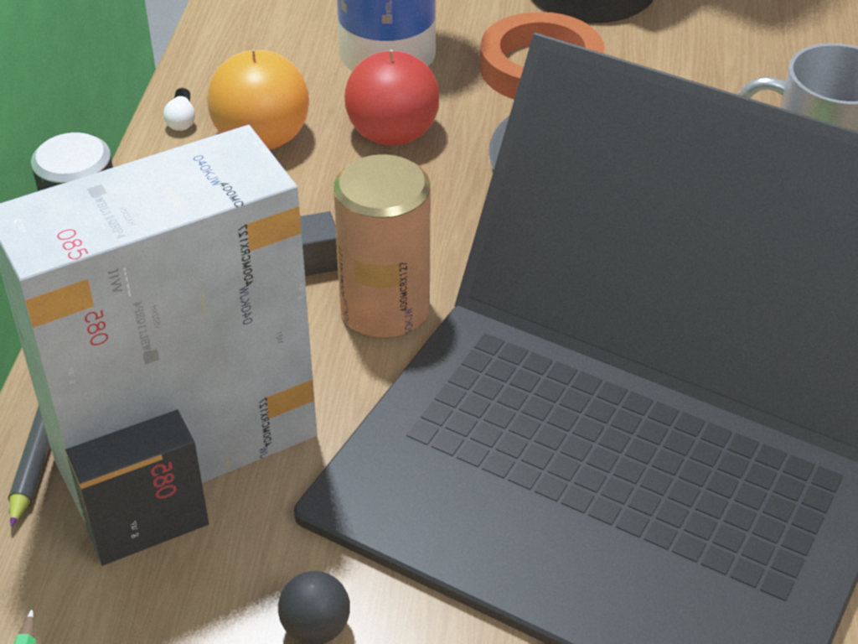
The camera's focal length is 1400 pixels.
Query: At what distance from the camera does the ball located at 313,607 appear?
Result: ~80.2 cm
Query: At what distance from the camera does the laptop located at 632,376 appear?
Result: ~97.0 cm
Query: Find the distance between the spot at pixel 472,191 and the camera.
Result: ~113.3 cm
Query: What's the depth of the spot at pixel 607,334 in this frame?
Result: ~97.5 cm
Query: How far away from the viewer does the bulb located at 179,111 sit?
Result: ~117.1 cm
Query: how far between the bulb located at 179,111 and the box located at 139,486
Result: ~43.4 cm
